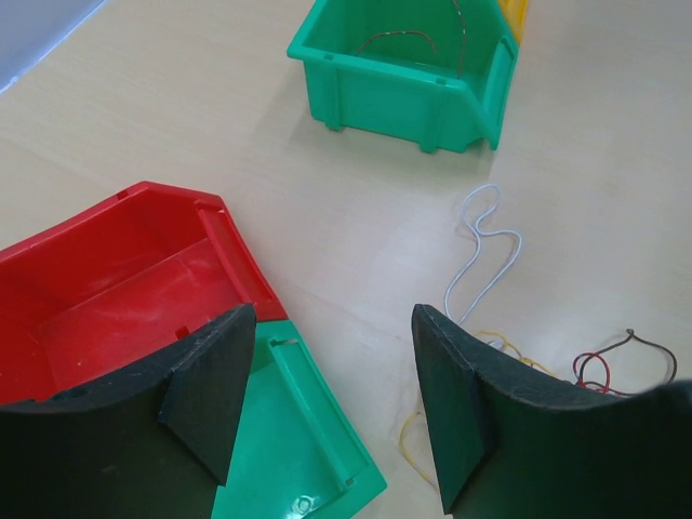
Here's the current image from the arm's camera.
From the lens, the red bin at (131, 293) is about 330 millimetres away.
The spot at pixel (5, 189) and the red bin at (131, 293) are 175 millimetres apart.
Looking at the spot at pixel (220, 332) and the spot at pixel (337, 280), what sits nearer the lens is the spot at pixel (220, 332).
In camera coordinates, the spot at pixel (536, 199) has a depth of 356 millimetres.
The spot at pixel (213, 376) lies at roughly 101 millimetres from the camera.
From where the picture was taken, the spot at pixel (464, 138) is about 359 millimetres away.
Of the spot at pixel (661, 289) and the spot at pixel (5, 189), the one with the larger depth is the spot at pixel (5, 189).
